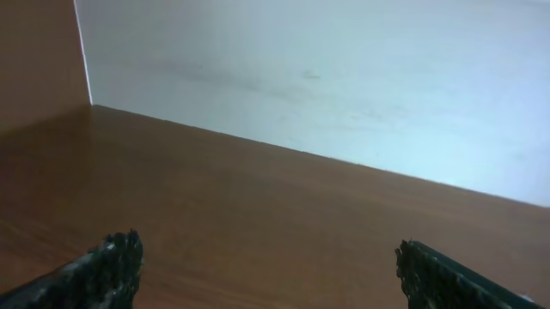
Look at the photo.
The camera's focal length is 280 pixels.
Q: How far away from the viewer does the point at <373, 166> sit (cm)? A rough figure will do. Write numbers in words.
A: sixty-three centimetres
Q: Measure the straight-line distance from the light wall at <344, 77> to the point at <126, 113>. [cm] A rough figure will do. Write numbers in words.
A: fifty-two centimetres
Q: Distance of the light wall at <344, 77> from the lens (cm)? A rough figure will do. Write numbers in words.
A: fifty-seven centimetres
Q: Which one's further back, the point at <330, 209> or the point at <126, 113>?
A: the point at <126, 113>
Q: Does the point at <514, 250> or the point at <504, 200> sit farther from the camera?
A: the point at <504, 200>
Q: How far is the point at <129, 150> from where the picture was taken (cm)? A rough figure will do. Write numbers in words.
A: fifty-three centimetres
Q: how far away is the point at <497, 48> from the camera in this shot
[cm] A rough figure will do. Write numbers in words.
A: fifty centimetres
